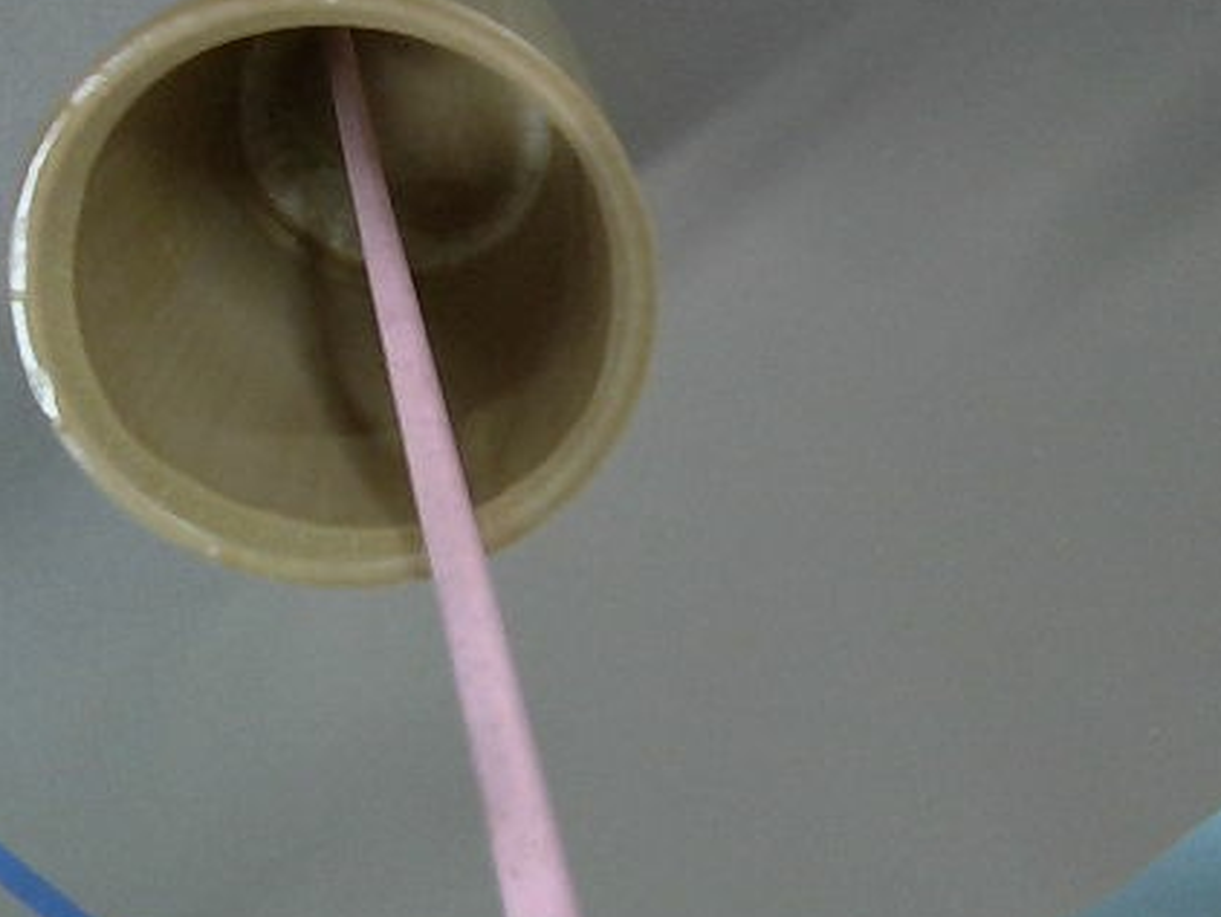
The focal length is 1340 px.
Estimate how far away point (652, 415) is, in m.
0.307
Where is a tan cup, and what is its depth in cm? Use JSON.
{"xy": [180, 284], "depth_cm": 22.2}
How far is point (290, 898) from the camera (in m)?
0.355
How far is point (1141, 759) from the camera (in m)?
0.329
